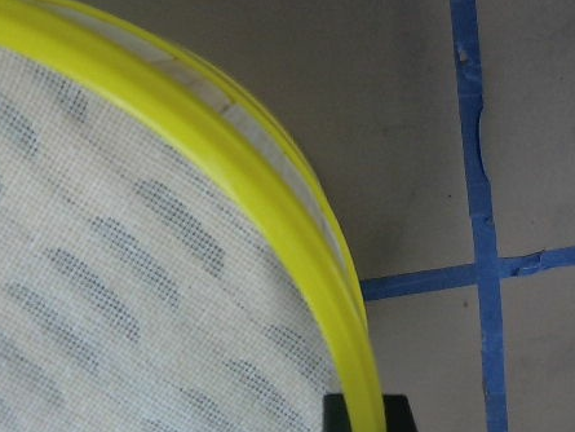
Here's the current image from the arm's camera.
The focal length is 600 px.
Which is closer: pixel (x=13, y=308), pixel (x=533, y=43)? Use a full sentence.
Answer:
Comparing pixel (x=13, y=308) and pixel (x=533, y=43), the smaller distance from the camera belongs to pixel (x=13, y=308).
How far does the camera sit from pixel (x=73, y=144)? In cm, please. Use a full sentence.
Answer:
Pixel (x=73, y=144) has a depth from the camera of 14.3 cm.
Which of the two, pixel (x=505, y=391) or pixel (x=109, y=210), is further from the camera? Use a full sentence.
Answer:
Out of pixel (x=505, y=391) and pixel (x=109, y=210), the one further from the camera is pixel (x=505, y=391).
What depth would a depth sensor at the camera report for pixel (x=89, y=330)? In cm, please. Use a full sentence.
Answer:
Looking through the camera, pixel (x=89, y=330) is about 16.0 cm away.
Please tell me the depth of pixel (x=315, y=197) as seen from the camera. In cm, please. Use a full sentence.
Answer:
The scene depth at pixel (x=315, y=197) is 14.0 cm.
